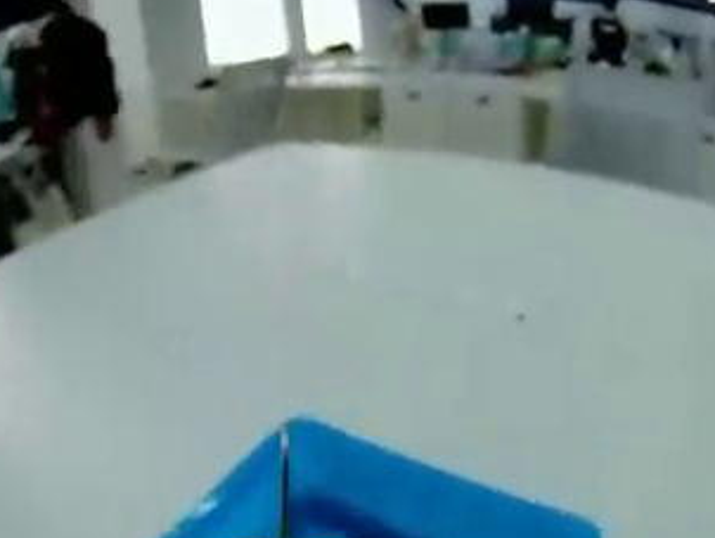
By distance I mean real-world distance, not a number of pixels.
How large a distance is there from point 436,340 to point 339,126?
3088 millimetres

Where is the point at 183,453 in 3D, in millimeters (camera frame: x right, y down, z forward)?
(-111, 120, 296)

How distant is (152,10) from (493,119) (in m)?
2.534

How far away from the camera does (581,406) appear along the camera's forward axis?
0.331 m

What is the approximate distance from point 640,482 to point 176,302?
437 mm

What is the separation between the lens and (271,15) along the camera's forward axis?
4.796 m

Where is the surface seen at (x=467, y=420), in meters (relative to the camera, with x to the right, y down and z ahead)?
(0.077, 0.101, 0.324)

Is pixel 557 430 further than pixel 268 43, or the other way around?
pixel 268 43

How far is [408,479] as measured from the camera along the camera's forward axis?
22.6 cm

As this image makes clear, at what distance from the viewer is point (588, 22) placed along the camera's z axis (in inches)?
161.23

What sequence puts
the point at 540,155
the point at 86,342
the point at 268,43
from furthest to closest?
the point at 268,43, the point at 540,155, the point at 86,342

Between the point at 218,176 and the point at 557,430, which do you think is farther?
the point at 218,176

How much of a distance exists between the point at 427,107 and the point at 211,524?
2.503 metres

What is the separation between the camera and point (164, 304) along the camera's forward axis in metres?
0.477

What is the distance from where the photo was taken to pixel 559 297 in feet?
1.542

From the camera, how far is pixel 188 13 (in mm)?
3404

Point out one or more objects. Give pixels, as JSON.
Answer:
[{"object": "tweezers", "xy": [282, 491]}]

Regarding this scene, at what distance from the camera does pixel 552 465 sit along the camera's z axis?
283mm
